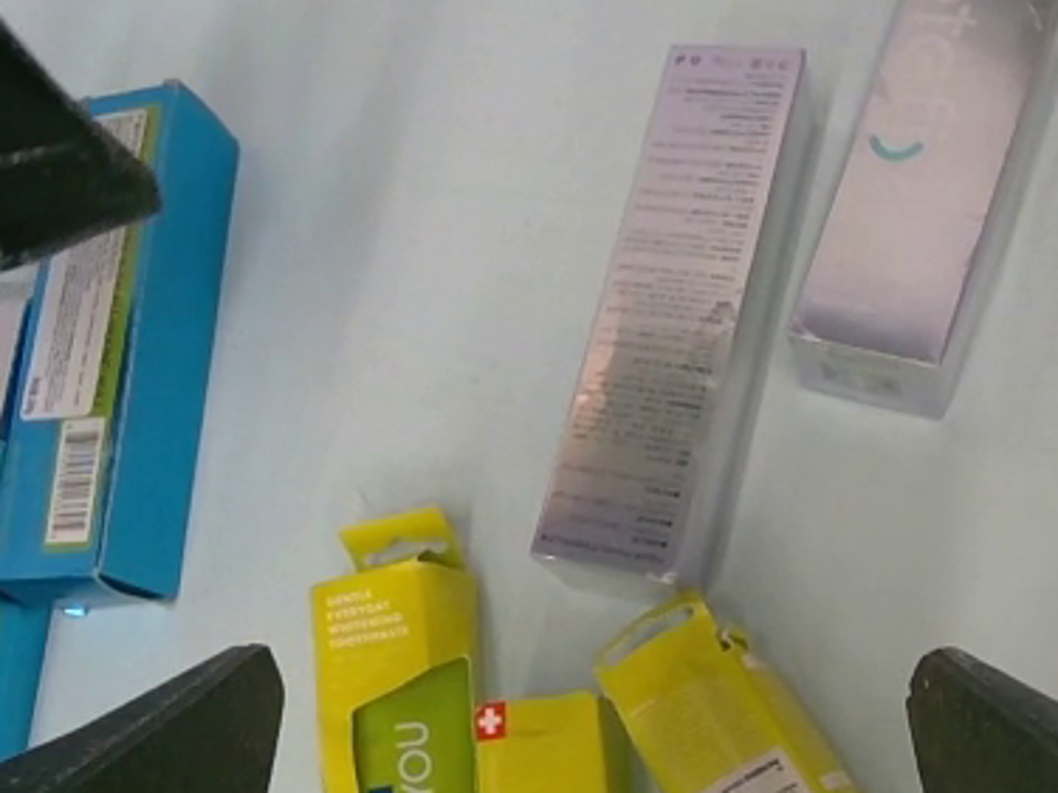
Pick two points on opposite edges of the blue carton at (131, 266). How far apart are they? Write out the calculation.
Real size ≈ 18.8 cm
Edges: (76, 601), (162, 86)
Size in the image = √((162 - 76)² + (601 - 86)²) = 522 px
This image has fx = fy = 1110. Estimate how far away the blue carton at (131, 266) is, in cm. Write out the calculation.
Distance = focal length · real size / size in the image = 1110 · 18.8 / 522 = 40.0 cm
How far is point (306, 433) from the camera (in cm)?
38.8
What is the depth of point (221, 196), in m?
0.417
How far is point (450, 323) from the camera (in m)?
0.382
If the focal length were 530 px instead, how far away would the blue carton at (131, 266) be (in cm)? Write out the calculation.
Distance = focal length · real size / size in the image = 530 · 18.8 / 522 = 19.1 cm
